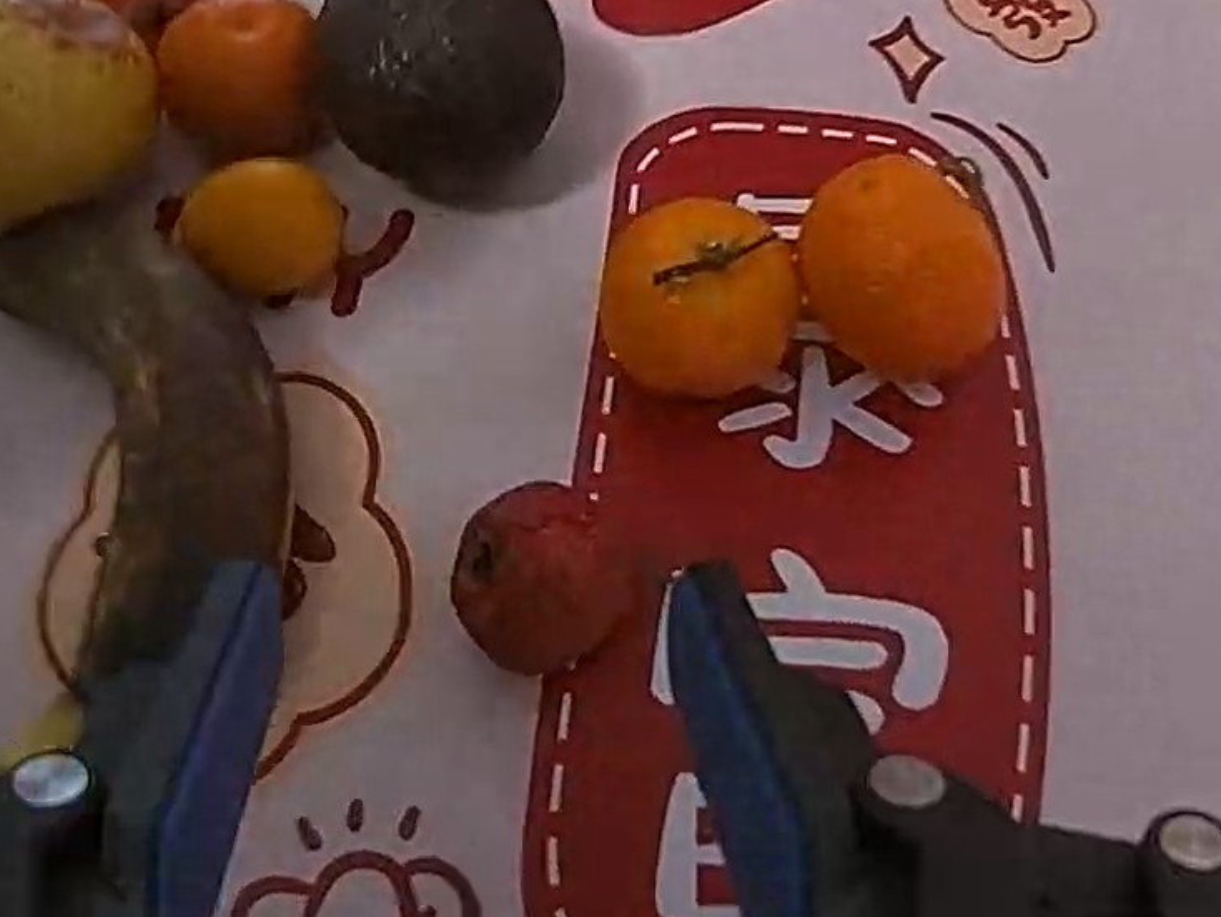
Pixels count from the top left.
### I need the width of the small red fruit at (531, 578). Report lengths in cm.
3.2 cm.

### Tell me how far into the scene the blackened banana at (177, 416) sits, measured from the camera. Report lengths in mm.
184 mm.

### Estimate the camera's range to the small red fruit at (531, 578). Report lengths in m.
0.161 m.

